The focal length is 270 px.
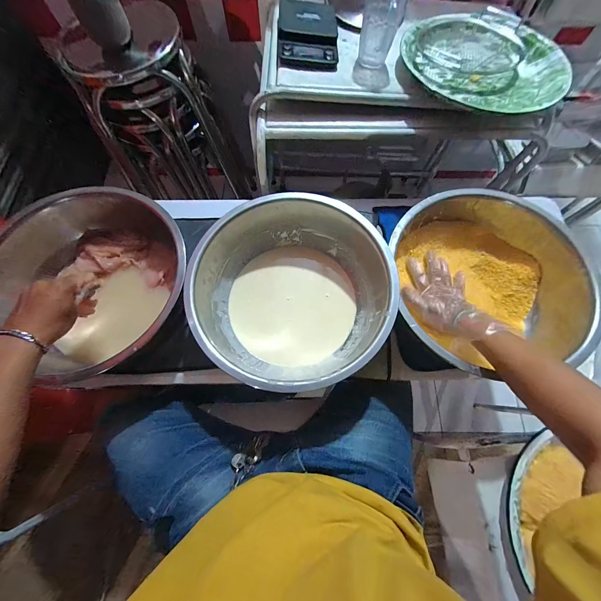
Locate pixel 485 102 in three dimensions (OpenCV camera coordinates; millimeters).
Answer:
(379, -404, 543)

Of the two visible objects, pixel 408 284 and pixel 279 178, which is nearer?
pixel 408 284

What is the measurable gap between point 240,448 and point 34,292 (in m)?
0.402

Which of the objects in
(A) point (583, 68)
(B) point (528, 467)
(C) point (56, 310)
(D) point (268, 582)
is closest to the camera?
(D) point (268, 582)

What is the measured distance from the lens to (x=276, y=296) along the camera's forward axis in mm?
579

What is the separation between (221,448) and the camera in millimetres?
483

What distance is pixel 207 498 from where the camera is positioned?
421 mm

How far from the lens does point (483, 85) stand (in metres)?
0.555

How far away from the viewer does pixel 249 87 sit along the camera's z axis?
897mm

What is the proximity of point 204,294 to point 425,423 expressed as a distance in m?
0.932

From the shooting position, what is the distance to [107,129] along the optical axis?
68.2 centimetres

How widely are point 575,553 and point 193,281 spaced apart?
1.711ft

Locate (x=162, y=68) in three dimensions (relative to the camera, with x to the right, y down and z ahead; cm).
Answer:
(-31.7, -53.2, 60.8)

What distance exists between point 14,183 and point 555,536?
5.522 feet

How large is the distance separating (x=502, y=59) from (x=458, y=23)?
146 mm

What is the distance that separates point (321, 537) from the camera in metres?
0.303

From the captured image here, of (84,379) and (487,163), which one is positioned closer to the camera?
(84,379)

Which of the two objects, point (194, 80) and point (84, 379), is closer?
point (84, 379)

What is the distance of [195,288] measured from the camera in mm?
470

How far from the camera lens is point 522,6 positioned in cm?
71.6

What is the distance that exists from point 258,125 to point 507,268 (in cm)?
61.2

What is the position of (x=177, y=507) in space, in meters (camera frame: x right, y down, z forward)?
(-0.195, 0.327, 0.420)

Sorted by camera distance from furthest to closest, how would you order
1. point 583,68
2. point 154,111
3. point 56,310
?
point 583,68, point 154,111, point 56,310
